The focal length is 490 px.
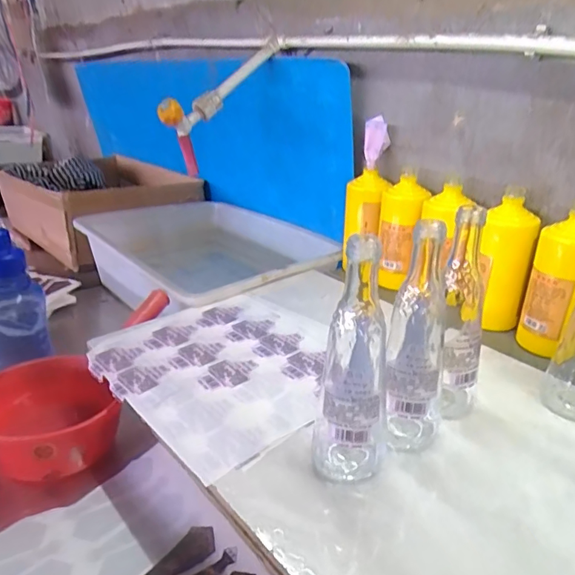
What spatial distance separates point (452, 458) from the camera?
1.456 ft

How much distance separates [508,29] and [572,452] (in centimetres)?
54.8

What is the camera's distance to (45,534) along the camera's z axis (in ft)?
1.616

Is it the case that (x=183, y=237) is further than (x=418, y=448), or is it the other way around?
(x=183, y=237)

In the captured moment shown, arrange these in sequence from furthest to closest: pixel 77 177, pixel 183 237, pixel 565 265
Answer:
1. pixel 77 177
2. pixel 183 237
3. pixel 565 265

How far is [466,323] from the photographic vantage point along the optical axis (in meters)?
0.462

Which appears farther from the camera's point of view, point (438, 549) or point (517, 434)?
point (517, 434)

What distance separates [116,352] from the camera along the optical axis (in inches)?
24.20

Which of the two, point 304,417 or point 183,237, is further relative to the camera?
point 183,237

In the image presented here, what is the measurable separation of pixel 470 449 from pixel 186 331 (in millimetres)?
393

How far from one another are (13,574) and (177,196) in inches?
39.59

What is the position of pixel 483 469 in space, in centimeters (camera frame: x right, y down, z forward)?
(18.0, 16.8, 43.3)

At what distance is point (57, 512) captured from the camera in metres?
0.522

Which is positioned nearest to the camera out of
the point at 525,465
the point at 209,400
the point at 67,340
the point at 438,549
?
the point at 438,549

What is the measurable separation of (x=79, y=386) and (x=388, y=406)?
43.1cm

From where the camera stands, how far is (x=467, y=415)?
50.3 centimetres

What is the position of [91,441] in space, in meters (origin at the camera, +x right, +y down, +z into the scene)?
(-0.227, 0.179, 0.565)

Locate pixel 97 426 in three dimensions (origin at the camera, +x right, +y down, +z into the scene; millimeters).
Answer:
(-217, 159, 556)

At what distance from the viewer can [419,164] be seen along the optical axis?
822 millimetres

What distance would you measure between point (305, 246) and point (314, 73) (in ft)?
1.213

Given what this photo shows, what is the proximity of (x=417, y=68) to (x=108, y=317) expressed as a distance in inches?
28.95

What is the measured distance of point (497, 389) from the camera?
0.545 metres

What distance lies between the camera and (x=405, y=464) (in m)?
0.439
